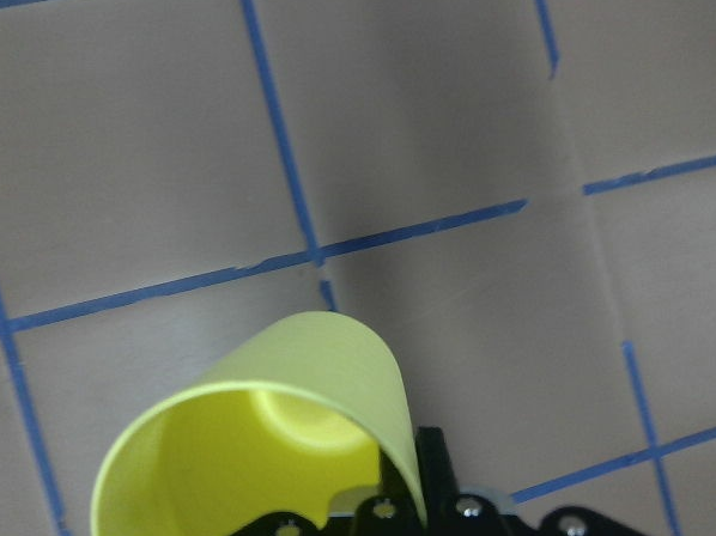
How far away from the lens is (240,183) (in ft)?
1.447

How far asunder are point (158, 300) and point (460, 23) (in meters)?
0.342

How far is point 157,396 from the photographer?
1.401ft

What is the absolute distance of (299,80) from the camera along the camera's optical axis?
452mm

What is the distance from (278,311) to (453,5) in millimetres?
301

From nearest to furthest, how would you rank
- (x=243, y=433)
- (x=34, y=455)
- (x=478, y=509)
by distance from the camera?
(x=478, y=509) < (x=243, y=433) < (x=34, y=455)

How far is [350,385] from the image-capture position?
132mm

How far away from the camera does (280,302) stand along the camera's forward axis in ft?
1.458

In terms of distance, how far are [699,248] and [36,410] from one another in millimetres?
577

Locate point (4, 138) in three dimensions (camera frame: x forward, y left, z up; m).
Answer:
(0.412, 0.261, 0.096)

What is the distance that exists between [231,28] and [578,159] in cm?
31.7

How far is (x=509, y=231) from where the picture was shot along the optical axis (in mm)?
479

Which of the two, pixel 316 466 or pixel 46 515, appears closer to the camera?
pixel 316 466

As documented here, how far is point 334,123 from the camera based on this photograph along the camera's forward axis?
1.494ft

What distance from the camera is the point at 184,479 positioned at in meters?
0.167

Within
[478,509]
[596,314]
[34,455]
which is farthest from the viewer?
[596,314]

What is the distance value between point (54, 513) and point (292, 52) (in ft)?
1.305

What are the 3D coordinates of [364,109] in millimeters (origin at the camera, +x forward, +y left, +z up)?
(460, -5, 132)

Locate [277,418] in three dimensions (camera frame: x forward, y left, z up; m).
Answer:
(0.187, 0.027, -0.050)

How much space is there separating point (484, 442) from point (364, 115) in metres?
0.293

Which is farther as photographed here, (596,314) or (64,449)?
(596,314)

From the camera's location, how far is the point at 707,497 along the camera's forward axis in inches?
19.89
